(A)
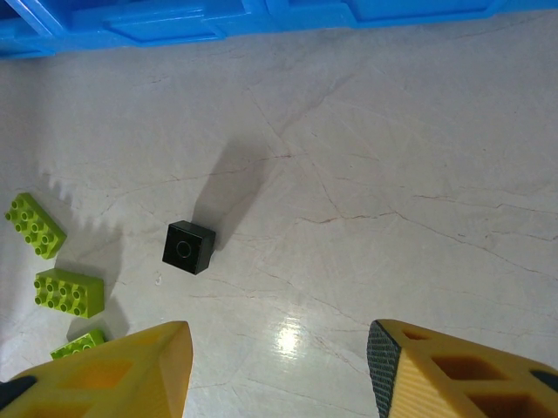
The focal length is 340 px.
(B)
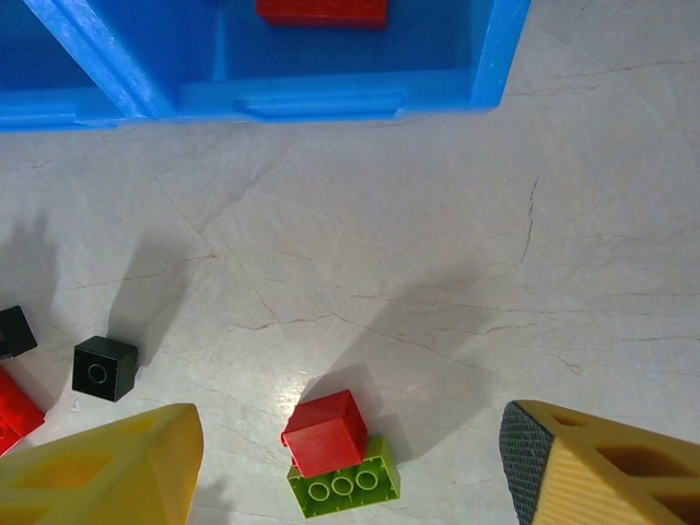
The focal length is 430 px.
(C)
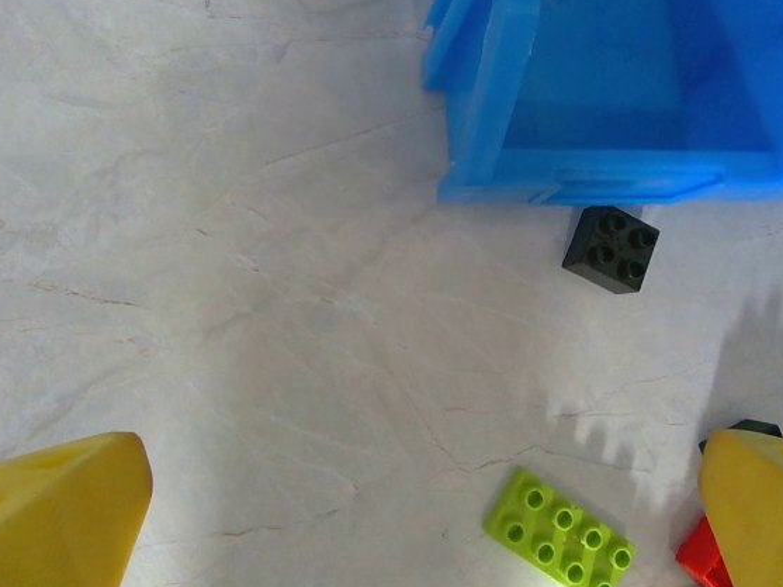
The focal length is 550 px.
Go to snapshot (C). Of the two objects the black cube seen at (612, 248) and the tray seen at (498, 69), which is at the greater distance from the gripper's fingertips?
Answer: the black cube
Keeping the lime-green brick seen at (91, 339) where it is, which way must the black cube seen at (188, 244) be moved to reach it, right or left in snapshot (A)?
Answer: left
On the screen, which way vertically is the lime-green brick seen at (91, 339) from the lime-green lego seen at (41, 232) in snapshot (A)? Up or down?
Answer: down
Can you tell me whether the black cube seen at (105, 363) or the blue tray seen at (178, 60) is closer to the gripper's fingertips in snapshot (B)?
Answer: the blue tray
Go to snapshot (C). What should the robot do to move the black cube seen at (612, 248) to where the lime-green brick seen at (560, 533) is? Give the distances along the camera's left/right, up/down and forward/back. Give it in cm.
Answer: left 2.6 cm / down 12.3 cm / back 1.2 cm
